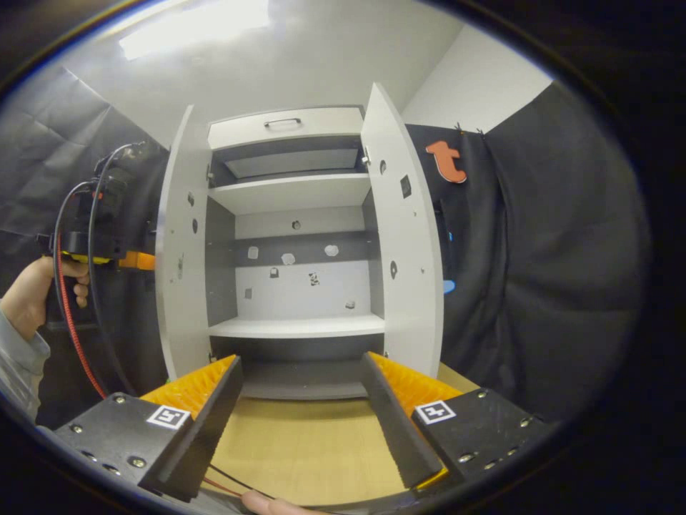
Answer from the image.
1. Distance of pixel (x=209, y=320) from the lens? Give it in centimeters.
51.5
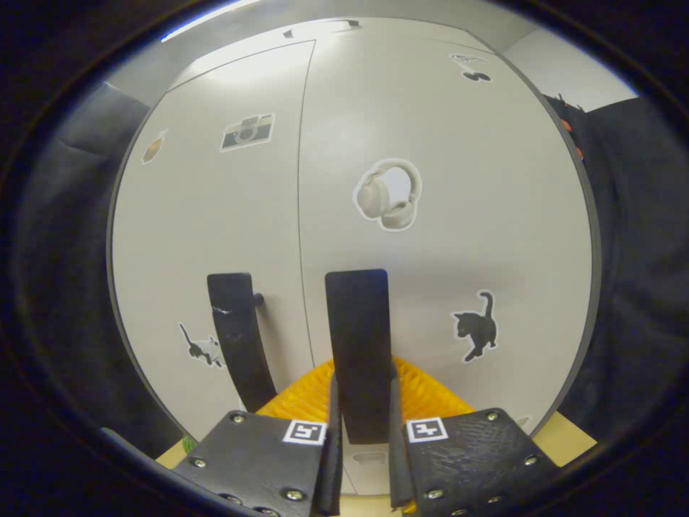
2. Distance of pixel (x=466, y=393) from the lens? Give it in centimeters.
13.8
